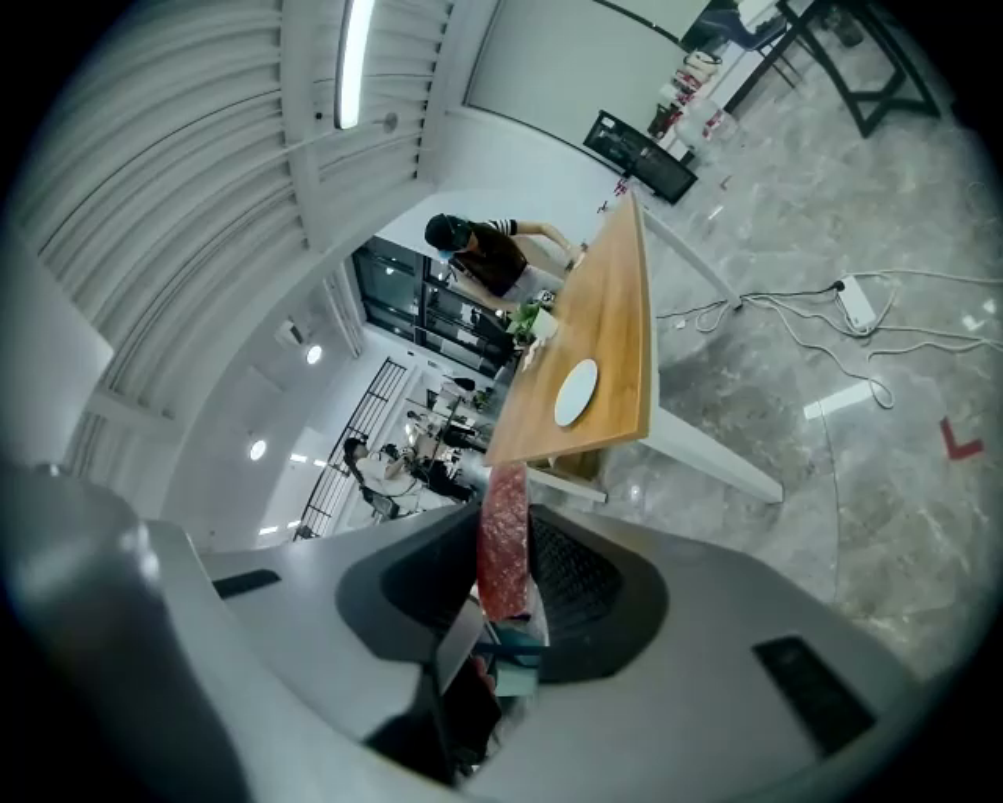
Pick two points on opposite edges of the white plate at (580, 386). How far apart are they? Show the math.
Actual size ≈ 16.0 cm
Edges: (559, 425), (591, 360)
Size in the image = √((591 − 559)² + (425 − 360)²) = 72 px
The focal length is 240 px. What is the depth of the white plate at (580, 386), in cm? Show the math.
Distance = focal length × actual size ÷ size in the image = 240 × 16.0 ÷ 72 = 53.3 cm
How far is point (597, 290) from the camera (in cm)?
66.7
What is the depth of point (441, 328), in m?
6.407
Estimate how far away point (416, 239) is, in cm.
366.0
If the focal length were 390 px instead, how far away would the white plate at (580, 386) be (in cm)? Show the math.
Distance = focal length × actual size ÷ size in the image = 390 × 16.0 ÷ 72 = 86.7 cm
